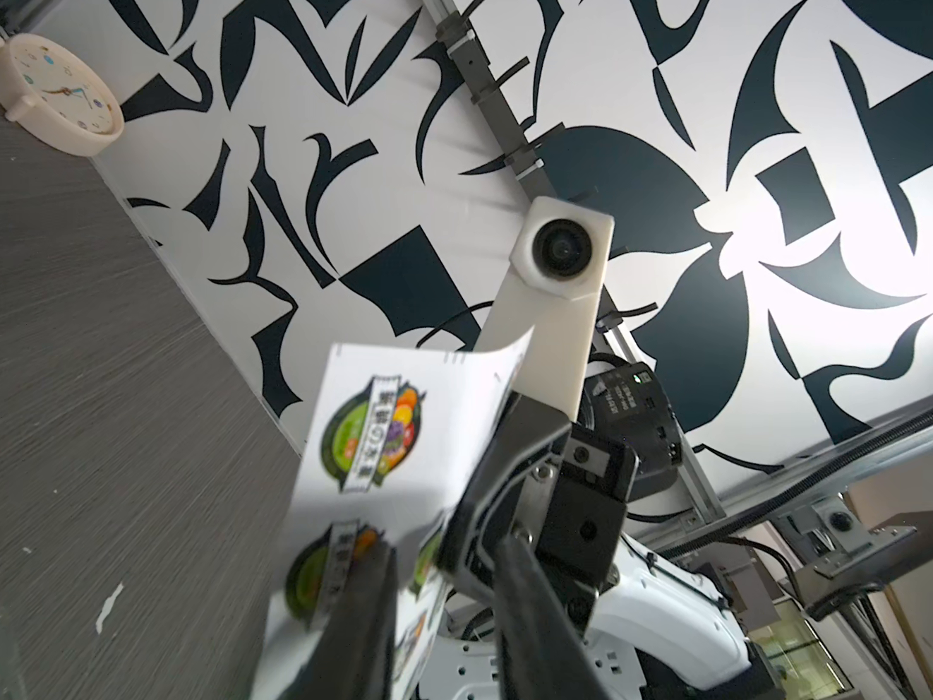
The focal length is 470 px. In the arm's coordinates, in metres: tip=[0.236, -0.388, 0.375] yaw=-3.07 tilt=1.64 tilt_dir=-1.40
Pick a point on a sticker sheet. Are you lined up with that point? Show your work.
Sticker sheet: pixel (408, 407)
Where the gripper would land if it went straight down: (429, 571)
Gap right in the picture ≈ -0.032 m
Gap up in the picture ≈ -0.002 m
Picture right, in the arm's axes = (cos(yaw), sin(yaw)) = (cos(-3.07), sin(-3.07)) = (-0.997, -0.072)
Picture up, in the arm's axes = (-sin(yaw), cos(yaw)) = (0.072, -0.997)
Move = gap right * picture right + gap up * picture up = -0.032 * (-0.997, -0.072) + (-0.002) * (0.072, -0.997) = (0.032, 0.004) m
New position = tip + move = (0.236, -0.388) + (0.032, 0.004) = (0.268, -0.384) m
Distance to move = sqrt(0.032^2 + 0.004^2) = 0.032 m
Lined up (within 0.02 m)? 0.032 >= 0.02, so no
